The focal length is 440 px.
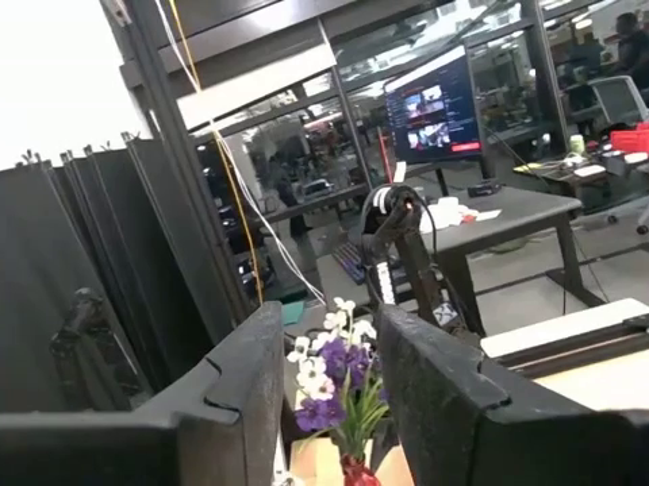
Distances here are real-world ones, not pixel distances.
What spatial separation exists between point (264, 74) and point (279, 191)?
3.083 ft

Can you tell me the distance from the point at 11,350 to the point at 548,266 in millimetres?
3400

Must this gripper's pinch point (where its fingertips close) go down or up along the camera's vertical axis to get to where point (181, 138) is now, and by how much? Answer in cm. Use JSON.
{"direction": "up", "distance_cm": 19.8}

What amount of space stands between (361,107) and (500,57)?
3.797ft

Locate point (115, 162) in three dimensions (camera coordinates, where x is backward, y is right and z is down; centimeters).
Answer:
(-273.7, -135.2, -52.1)

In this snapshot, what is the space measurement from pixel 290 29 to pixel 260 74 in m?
0.418

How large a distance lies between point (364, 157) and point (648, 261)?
80.62 inches

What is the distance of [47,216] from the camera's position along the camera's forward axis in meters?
2.299

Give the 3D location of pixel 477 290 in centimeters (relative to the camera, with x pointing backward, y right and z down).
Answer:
(-329.2, 111.8, 35.2)

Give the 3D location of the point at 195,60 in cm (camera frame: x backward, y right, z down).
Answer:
(-337.5, -102.0, -144.4)

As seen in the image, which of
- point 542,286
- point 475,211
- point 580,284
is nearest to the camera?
point 475,211

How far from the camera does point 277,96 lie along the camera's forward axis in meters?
3.537

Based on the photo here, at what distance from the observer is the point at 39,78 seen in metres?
2.695

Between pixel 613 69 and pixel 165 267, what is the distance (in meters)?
3.722

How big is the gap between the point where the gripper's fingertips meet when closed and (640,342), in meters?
0.919

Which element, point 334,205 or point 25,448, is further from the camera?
point 334,205

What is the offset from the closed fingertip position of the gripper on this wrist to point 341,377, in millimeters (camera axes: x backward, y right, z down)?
(-540, 21, 180)

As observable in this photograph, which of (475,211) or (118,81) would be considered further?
(118,81)

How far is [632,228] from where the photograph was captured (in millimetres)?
3478

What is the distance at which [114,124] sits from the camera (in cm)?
311.8

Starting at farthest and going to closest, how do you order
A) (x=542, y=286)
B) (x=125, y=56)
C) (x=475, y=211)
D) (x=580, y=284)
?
(x=125, y=56), (x=542, y=286), (x=580, y=284), (x=475, y=211)

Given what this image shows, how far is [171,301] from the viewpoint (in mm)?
2916

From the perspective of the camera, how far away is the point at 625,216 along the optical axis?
3687 millimetres

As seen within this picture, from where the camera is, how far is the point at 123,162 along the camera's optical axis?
9.124 feet

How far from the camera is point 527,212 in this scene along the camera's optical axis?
1334mm

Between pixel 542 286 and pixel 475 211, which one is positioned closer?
pixel 475 211

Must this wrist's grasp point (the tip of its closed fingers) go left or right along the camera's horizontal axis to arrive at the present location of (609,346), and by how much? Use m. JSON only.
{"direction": "right", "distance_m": 0.520}
